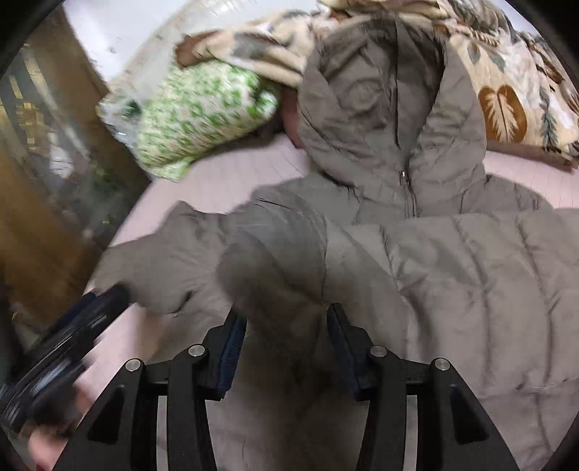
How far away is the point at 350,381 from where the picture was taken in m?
0.069

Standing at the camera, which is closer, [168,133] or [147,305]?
[147,305]

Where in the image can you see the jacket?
[282, 275]

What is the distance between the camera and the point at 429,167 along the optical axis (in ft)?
0.683

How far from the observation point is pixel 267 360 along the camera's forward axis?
15.7 cm

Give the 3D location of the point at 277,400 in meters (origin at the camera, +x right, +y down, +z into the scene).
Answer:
(-0.006, 0.113, 0.139)

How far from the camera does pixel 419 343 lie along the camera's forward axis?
0.116 meters

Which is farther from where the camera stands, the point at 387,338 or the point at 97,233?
the point at 97,233

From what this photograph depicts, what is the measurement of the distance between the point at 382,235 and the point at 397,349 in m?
0.105

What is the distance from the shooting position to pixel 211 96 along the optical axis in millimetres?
343

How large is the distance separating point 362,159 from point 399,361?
25.7 centimetres

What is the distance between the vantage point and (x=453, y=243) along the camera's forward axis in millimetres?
145

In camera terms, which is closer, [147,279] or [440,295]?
[440,295]

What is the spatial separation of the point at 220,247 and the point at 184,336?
11.5 cm

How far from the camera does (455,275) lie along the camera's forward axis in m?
0.129

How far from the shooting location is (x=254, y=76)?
12.52 inches

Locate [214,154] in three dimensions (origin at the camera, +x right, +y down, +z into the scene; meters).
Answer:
(-0.193, -0.256, 0.542)

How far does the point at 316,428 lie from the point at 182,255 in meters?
0.238
